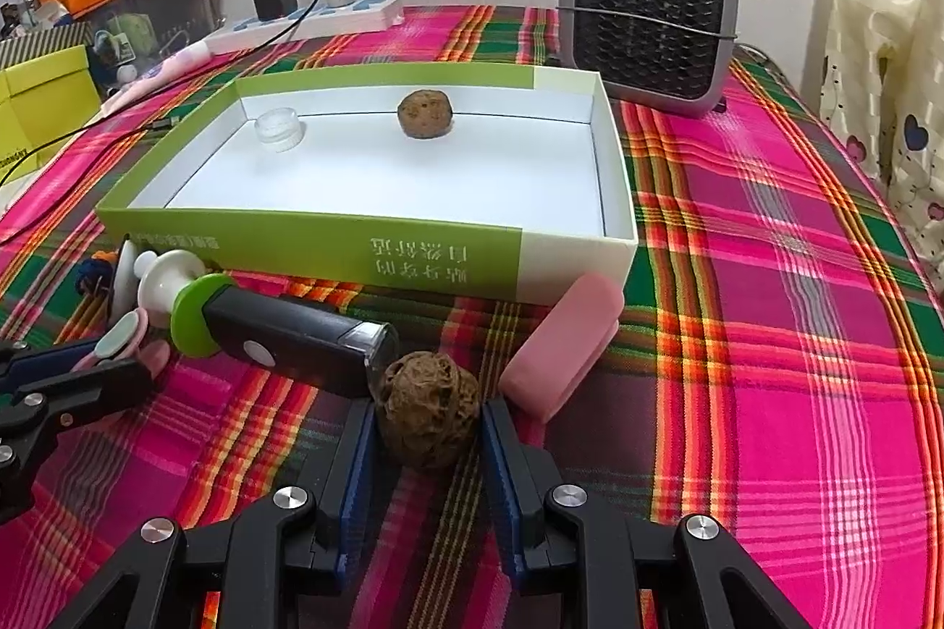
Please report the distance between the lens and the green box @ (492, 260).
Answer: Around 14.5 cm.
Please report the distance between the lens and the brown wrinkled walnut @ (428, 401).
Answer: Around 10.7 cm.
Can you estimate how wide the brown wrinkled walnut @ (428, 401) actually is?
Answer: Approximately 2.6 cm.
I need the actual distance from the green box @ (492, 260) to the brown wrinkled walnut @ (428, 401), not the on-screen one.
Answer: Approximately 5.7 cm.
